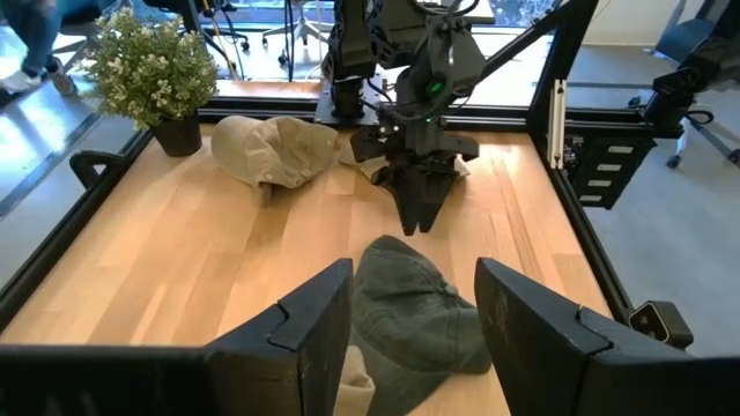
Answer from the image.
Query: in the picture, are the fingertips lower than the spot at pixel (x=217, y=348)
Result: No.
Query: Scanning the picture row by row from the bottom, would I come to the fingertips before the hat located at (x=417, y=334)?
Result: No.
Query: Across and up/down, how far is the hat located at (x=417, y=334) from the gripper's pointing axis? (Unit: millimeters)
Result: 37 millimeters to the right; 204 millimeters down.
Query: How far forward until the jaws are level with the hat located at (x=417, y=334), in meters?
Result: 0.235 meters.
